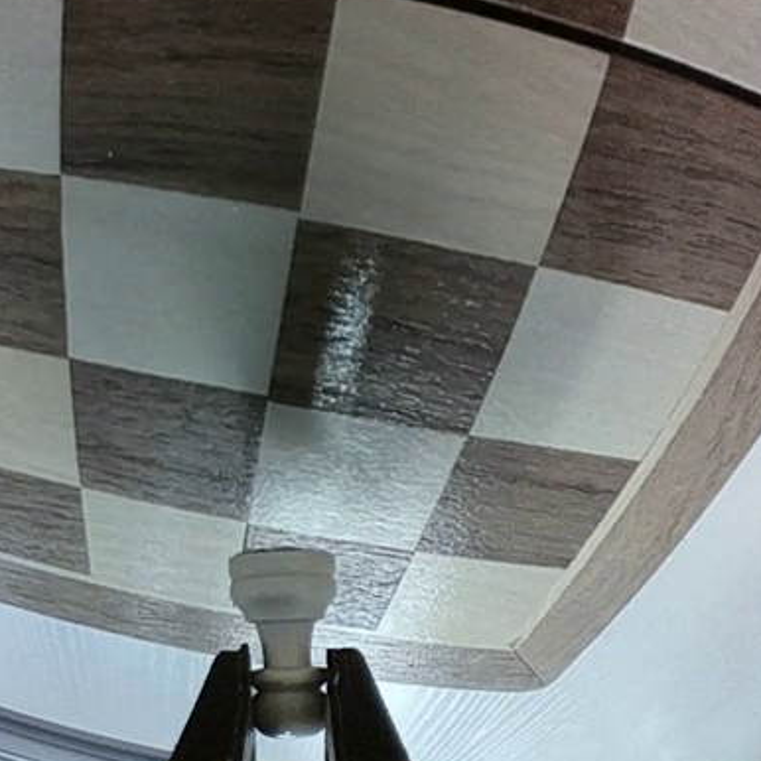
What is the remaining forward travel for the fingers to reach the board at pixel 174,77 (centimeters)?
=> The board at pixel 174,77 is 1.7cm ahead.
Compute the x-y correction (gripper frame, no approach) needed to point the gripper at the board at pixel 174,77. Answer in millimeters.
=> Move the gripper 13mm to the left and 82mm up.
